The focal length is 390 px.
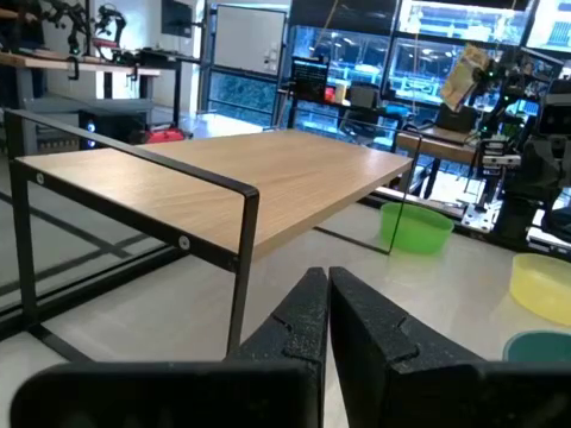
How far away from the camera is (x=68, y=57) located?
9.926 ft

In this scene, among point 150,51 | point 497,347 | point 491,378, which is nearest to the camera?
point 491,378

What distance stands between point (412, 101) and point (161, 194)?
422.7cm

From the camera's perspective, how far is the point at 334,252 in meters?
0.575

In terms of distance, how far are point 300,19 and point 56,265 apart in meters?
3.578

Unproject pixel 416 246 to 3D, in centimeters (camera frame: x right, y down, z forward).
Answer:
(21.1, 5.3, 61.2)

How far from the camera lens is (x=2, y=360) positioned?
30.1 cm

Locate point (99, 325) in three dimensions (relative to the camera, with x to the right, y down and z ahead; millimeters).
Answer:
(-173, 103, 358)

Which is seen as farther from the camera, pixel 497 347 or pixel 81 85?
pixel 81 85

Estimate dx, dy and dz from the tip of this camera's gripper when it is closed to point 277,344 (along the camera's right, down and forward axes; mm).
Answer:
(-13, 1, -46)

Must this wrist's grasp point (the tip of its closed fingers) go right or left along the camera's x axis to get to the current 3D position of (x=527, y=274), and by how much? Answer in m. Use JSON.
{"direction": "right", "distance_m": 0.329}

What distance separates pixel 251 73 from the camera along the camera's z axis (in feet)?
15.134

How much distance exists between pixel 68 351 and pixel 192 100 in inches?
173.95

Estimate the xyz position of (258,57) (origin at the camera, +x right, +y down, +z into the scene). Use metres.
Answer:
(-0.305, -1.801, 4.452)

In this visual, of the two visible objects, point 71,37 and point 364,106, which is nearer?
point 71,37

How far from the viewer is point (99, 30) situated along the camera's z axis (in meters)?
3.326

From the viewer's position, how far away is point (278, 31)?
4307 millimetres

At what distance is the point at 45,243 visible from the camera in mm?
2085

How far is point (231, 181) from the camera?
0.647 ft

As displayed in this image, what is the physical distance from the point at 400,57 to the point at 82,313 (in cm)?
426.5

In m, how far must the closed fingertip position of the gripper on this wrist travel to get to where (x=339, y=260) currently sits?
0.449

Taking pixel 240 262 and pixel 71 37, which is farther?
pixel 71 37

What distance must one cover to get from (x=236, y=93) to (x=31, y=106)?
2.343 m

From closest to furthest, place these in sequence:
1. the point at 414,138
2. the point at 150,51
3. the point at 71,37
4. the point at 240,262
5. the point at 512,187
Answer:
the point at 240,262 < the point at 512,187 < the point at 414,138 < the point at 71,37 < the point at 150,51

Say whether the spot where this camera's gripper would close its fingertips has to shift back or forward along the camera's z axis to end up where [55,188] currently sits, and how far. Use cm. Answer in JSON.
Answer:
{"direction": "forward", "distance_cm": 16.0}

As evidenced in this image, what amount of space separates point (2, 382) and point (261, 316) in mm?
223

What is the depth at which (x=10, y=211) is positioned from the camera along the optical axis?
237.2 cm
